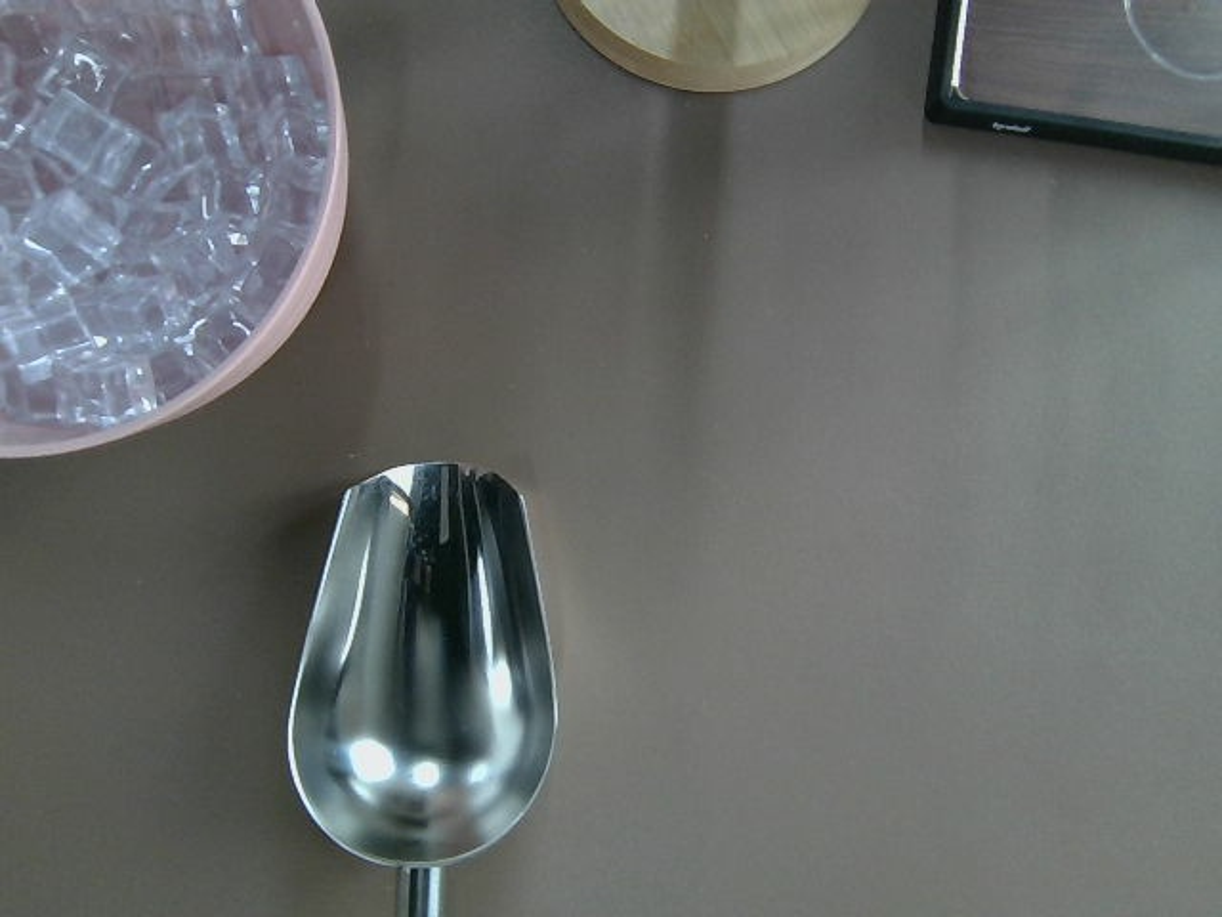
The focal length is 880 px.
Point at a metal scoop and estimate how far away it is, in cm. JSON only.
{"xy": [422, 721], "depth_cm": 32.9}
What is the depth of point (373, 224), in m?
0.363
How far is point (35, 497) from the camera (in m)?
0.356
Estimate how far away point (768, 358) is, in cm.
36.4
